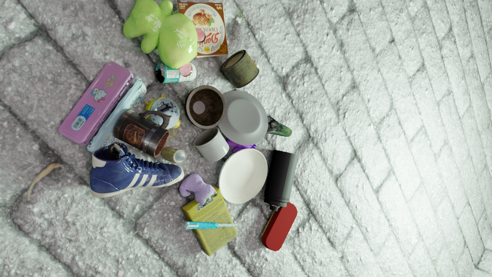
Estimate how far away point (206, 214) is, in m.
1.036
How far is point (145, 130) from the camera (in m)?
0.825
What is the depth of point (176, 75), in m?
0.918
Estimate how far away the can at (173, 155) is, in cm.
94.8
